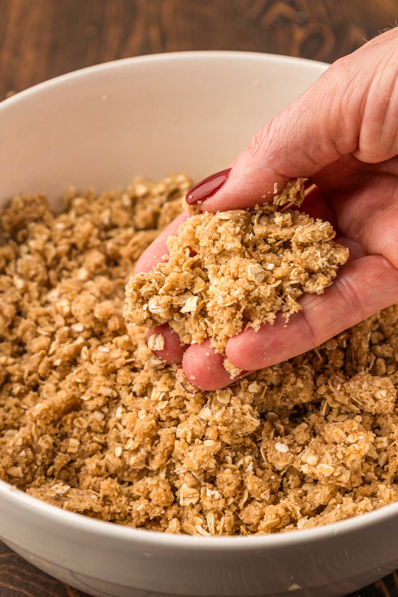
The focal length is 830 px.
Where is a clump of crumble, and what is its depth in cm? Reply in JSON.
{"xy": [237, 270], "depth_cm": 28.9}
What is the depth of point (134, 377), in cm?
32.3
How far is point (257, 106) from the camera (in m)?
0.386
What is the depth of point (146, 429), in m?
0.304
